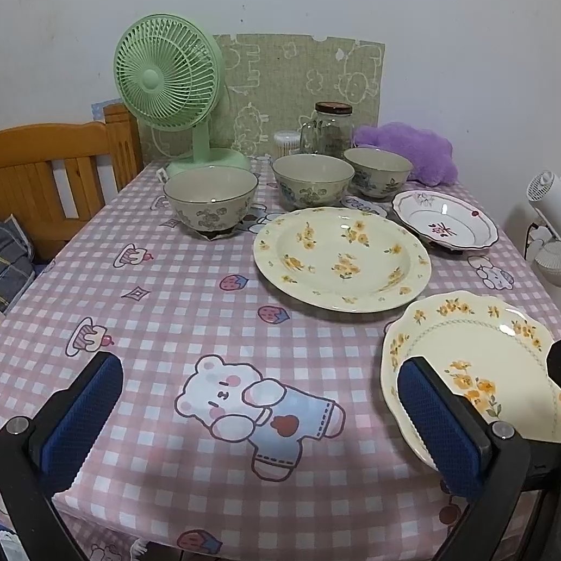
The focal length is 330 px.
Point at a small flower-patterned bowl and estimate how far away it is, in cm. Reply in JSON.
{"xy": [309, 187], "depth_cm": 44.3}
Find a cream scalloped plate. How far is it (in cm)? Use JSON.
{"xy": [330, 258], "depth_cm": 40.2}
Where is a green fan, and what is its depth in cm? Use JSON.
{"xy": [169, 67], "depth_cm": 44.2}
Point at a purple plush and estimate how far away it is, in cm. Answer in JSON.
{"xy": [429, 153], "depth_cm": 58.9}
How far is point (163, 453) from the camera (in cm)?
21.1
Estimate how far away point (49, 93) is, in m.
0.670
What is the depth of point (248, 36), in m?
0.586
